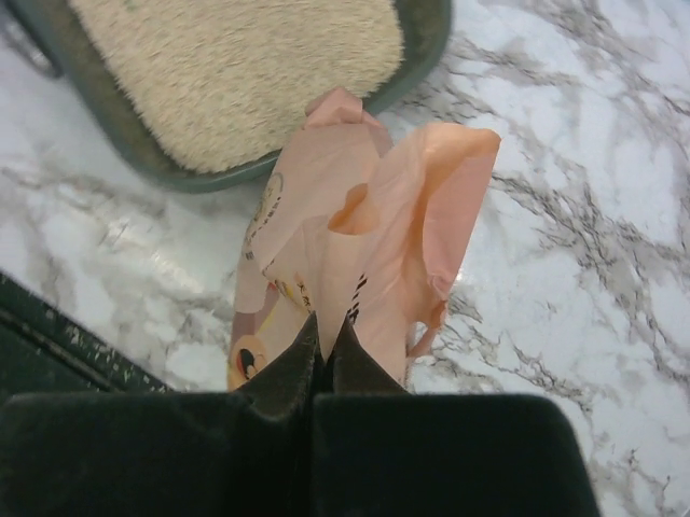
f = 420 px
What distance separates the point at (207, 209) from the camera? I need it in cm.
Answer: Approximately 34.6 centimetres.
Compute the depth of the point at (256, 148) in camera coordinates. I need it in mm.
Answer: Somewhere near 340 millimetres.
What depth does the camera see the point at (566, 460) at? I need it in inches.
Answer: Close to 1.2 inches.
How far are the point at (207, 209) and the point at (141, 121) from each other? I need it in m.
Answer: I'd say 0.083 metres.
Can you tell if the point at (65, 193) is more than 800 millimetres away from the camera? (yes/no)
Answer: No.
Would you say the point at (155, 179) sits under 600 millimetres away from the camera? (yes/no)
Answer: Yes.
